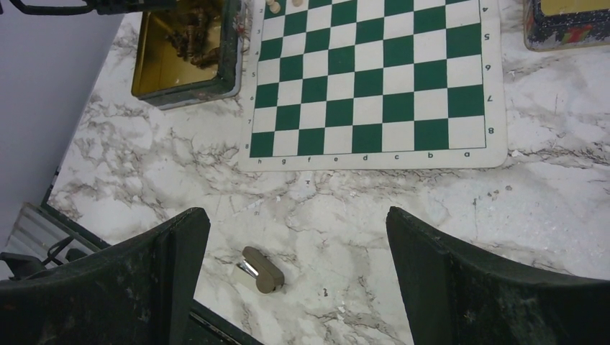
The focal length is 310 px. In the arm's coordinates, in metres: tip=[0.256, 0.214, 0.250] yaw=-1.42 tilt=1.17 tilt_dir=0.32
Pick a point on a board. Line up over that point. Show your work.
Board: at (373, 88)
Going straight down, the gripper lands at: (379, 239)
Offset right in the image ≈ 0.007 m
Offset up in the image ≈ 0.187 m
Image right, in the arm's axes = (cos(yaw), sin(yaw)) = (cos(-1.42), sin(-1.42)) = (0.150, -0.989)
Image up, in the arm's axes = (-sin(yaw), cos(yaw)) = (0.989, 0.150)
Move = offset right × image right + offset up × image up = 0.007 × (0.150, -0.989) + 0.187 × (0.989, 0.150) = (0.186, 0.021) m
Goal = tip + move = (0.256, 0.214) + (0.186, 0.021) = (0.442, 0.235) m
Distance to move = √(0.186² + 0.021²) = 0.187 m
Lined up before moving (within 0.02 m)? 0.187 ≥ 0.02, so no
